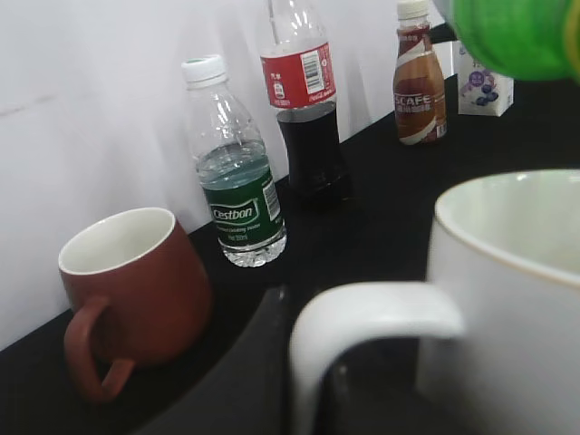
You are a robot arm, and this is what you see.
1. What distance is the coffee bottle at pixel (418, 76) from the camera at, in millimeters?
454 millimeters
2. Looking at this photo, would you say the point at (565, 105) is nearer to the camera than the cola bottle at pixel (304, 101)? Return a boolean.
False
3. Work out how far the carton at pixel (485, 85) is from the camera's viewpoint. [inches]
19.8 inches
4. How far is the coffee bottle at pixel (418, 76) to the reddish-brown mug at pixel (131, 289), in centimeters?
34.7 centimeters
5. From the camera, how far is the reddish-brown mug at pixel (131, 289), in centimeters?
24.8 centimeters
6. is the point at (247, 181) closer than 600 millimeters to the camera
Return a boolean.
True
